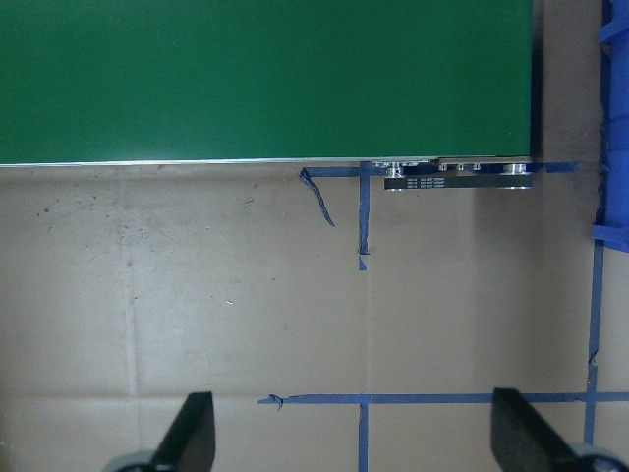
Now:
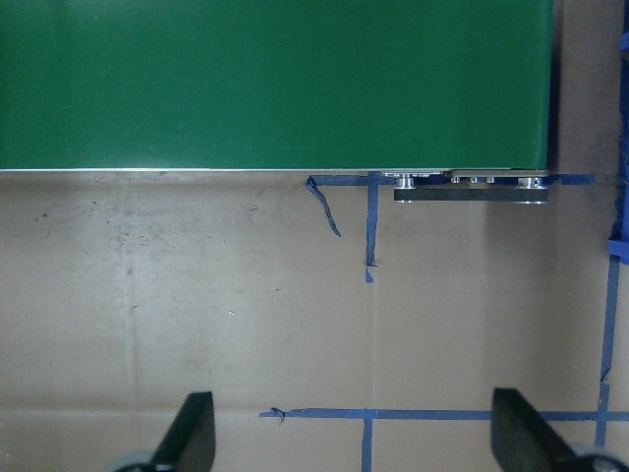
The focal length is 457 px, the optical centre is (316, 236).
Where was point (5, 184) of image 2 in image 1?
[6, 180]
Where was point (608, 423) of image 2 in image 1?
[597, 404]
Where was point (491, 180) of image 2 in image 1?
[477, 167]
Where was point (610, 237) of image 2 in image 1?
[594, 222]
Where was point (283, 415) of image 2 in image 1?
[281, 402]
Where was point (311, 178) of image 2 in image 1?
[304, 170]
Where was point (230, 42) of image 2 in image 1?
[225, 38]
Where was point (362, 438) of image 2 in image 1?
[358, 422]
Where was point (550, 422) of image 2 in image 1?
[541, 403]
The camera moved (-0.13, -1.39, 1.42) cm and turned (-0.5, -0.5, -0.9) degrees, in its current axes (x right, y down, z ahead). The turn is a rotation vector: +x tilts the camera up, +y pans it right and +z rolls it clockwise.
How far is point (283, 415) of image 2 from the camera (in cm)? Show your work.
In image 1: (281, 402)
Lens distortion: small
With the camera's turn undone = (281, 402) rotated by (0.5, 0.5, 0.9) degrees = (283, 397)
Parallax in y = 397 - 415 = -18 px
Pixels from centre = 397 - 236 = 161 px
Depth = (focal length × move down - pixels from centre × move ahead) / parallax = (457 × (-1.39) - 161 × 1.42) / (-18) = (-635.23 - 228.62) / (-18) = -863.85 / (-18) = 48.0 cm
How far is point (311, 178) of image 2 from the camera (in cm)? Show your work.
In image 1: (304, 170)
Lens distortion: small
With the camera's turn undone = (304, 170) rotated by (0.5, 0.5, 0.9) degrees = (309, 166)
Parallax in y = 166 - 178 = -12 px
Pixels from centre = 166 - 236 = -70 px
Depth = (focal length × move down - pixels from centre × move ahead) / parallax = (457 × (-1.39) - (-70) × 1.42) / (-12) = (-635.23 - (-99.4)) / (-12) = -535.83 / (-12) = 44.7 cm
